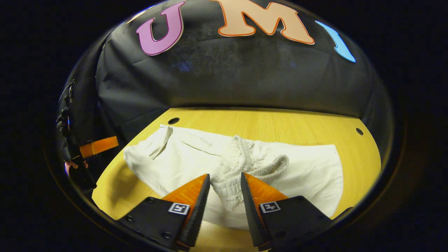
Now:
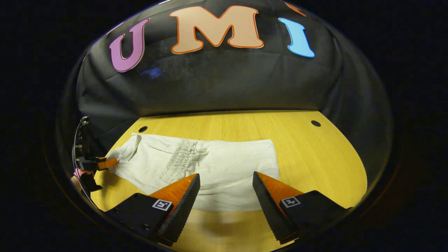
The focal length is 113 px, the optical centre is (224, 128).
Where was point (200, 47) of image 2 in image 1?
[252, 32]
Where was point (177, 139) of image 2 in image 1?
[221, 137]
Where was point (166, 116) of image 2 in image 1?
[203, 109]
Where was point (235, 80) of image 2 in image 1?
[290, 73]
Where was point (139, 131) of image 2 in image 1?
[169, 122]
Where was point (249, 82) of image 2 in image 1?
[304, 78]
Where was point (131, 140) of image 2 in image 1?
[159, 133]
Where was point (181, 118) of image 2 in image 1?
[222, 113]
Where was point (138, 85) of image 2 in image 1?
[172, 70]
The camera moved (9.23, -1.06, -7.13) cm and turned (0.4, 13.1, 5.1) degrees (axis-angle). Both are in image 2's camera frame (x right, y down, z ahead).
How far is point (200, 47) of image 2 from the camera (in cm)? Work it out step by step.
Same point in image 1: (252, 32)
Lens distortion: too large to triangulate
Depth by eye: about 30.1 cm
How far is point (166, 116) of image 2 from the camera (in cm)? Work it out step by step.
Same point in image 1: (203, 109)
Lens distortion: too large to triangulate
Depth by eye: about 54.8 cm
